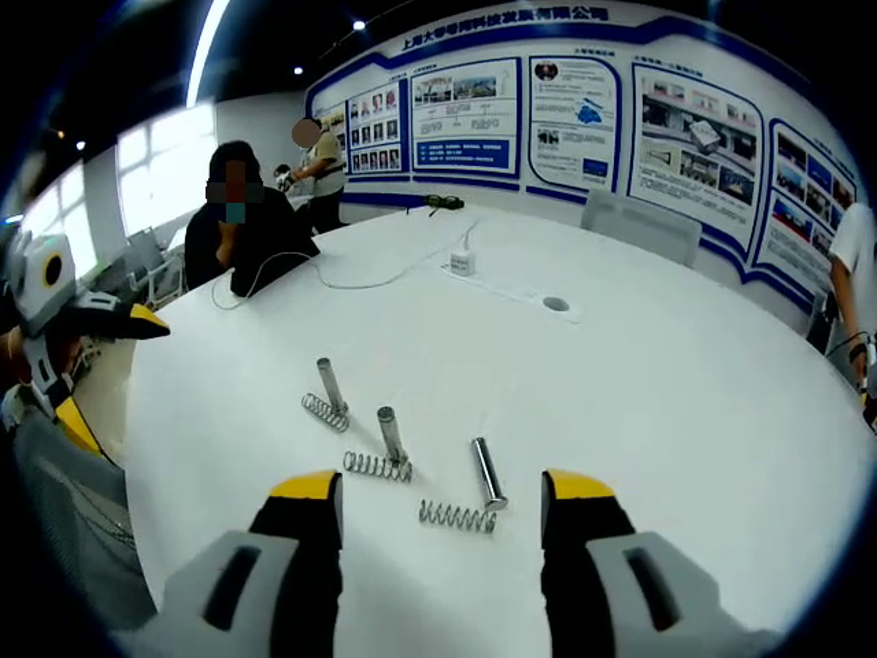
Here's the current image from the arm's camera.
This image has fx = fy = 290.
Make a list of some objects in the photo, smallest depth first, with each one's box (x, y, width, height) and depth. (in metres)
metal pin: [471, 437, 37, 73]; 0.167 m
metal spring: [419, 499, 78, 36]; 0.172 m
metal pin: [377, 406, 31, 57]; 0.173 m
metal spring: [343, 451, 69, 33]; 0.201 m
metal pin: [317, 358, 31, 57]; 0.222 m
metal spring: [301, 393, 48, 39]; 0.248 m
white charger: [449, 249, 26, 28]; 0.463 m
black laptop: [230, 188, 91, 109]; 0.499 m
gray chair: [581, 191, 121, 76]; 0.650 m
blue white poster: [411, 59, 108, 116]; 1.915 m
blue white poster: [348, 82, 56, 93]; 2.703 m

